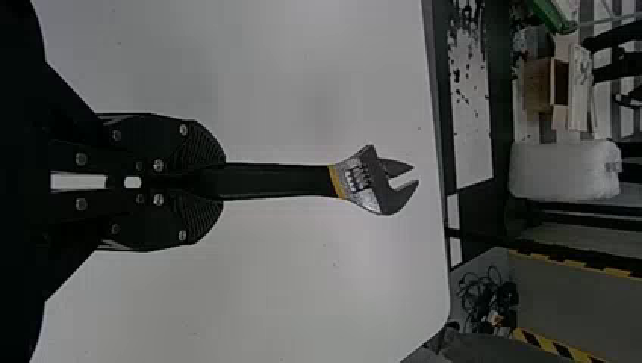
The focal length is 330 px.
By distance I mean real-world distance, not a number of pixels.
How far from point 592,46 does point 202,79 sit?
354.4 centimetres

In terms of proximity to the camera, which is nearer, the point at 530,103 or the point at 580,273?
the point at 580,273

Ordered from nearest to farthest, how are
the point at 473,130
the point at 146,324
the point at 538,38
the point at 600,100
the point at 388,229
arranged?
the point at 146,324 < the point at 388,229 < the point at 473,130 < the point at 538,38 < the point at 600,100

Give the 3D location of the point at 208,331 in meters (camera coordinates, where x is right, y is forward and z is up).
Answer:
(-0.109, 0.301, -0.140)

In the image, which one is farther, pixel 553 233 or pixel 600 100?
pixel 600 100

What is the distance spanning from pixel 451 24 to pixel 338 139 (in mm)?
1734

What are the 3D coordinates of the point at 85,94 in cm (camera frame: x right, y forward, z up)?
(-17.8, 24.2, 6.4)

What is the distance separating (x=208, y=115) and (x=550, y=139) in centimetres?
299.6

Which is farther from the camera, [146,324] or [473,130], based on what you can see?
[473,130]

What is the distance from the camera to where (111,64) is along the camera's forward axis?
0.822 feet

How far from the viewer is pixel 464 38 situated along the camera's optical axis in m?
1.843

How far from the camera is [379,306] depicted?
434 mm

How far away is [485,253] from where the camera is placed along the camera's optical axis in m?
2.072

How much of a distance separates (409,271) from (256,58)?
0.346m

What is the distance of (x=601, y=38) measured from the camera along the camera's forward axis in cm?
268.8

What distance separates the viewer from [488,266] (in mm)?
2104

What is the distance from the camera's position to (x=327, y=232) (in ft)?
1.247

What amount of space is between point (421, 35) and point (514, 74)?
2.150m

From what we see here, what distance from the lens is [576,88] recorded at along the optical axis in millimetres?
2373

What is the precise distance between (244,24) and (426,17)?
160.5cm

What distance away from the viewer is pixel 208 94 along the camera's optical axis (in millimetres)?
295

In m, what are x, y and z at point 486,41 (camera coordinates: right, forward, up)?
(0.981, 1.995, 0.848)

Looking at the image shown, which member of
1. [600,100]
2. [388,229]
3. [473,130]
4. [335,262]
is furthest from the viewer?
[600,100]
